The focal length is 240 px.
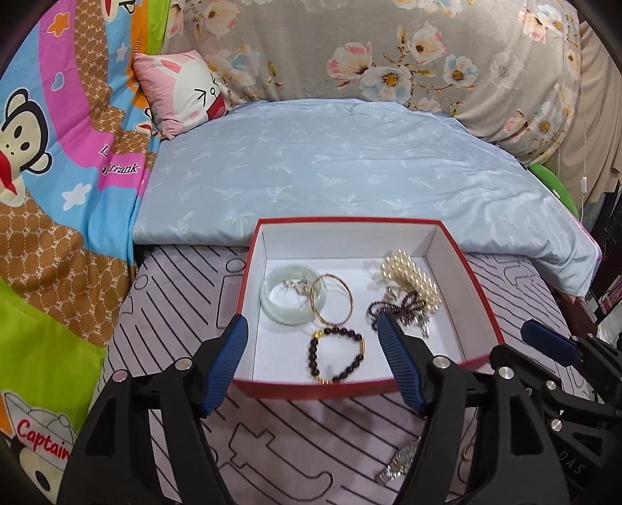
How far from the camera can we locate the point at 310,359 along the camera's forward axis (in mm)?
210

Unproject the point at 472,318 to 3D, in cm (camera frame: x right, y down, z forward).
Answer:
(16.6, 6.8, 19.9)

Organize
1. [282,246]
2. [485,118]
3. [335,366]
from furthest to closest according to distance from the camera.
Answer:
[485,118], [282,246], [335,366]

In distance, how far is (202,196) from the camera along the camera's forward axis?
0.348 m

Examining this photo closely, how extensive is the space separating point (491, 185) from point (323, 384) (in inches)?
23.07

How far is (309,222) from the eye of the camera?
0.271 meters

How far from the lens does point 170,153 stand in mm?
499

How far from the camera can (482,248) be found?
0.991ft

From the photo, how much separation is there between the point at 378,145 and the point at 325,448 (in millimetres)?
604

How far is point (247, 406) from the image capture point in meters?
0.176

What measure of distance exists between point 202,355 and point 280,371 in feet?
0.458

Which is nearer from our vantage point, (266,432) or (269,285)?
(266,432)

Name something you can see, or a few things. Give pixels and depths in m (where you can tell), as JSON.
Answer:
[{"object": "pale blue quilt", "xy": [342, 171], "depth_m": 0.417}, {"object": "jade bangle", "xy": [290, 311]}, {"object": "striped lilac sheet", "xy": [175, 311], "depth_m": 0.241}, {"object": "red box", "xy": [480, 311], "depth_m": 0.187}]

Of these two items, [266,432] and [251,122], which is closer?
[266,432]

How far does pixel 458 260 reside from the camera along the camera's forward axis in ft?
0.762

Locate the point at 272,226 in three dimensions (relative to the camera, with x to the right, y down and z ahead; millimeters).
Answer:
(-44, -30, 273)

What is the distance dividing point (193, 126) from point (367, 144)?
0.563 m

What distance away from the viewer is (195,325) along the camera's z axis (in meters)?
0.230
